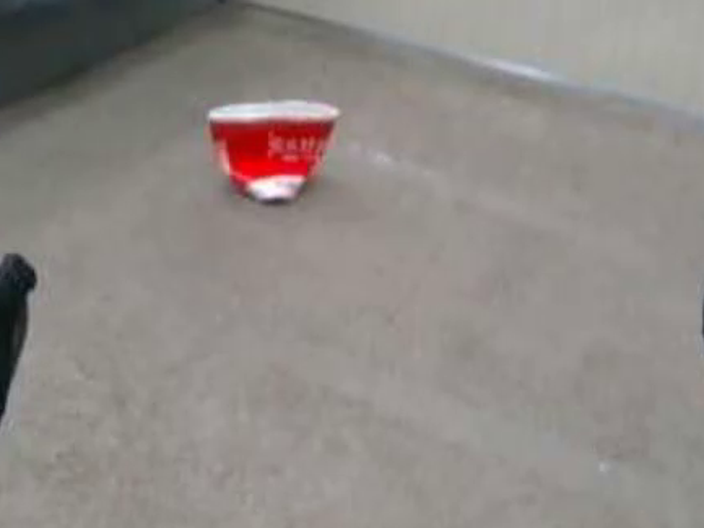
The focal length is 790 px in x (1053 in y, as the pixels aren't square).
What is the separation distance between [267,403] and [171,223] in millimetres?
301

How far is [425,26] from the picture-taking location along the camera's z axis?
1.47 metres

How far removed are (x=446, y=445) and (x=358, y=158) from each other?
0.50 m

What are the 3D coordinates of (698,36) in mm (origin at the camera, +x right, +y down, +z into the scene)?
(549, -269, 1309)

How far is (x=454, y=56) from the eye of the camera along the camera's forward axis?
146.3cm

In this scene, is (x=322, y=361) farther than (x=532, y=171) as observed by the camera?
No

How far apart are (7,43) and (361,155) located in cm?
50.7

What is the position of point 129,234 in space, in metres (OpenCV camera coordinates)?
(-0.250, -0.023, 0.887)

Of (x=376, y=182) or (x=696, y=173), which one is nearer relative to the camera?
(x=376, y=182)

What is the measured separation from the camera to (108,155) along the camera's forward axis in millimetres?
1039

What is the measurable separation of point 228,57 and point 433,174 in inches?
18.10

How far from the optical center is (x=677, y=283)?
2.970 ft

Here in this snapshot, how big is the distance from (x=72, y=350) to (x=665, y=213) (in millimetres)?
742

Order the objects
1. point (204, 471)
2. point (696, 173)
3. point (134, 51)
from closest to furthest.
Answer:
point (204, 471), point (696, 173), point (134, 51)

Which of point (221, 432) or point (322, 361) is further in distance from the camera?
point (322, 361)

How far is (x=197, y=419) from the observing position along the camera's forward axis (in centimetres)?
65.4

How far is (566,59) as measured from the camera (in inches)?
55.01

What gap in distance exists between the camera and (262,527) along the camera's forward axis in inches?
22.44

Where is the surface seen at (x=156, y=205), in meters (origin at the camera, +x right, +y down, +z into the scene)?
(-0.232, -0.050, 0.941)

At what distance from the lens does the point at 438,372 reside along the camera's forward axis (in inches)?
28.89

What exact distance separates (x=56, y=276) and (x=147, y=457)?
0.26m

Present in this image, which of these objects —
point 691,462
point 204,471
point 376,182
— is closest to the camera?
point 204,471

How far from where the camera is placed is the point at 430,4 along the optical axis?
57.41 inches
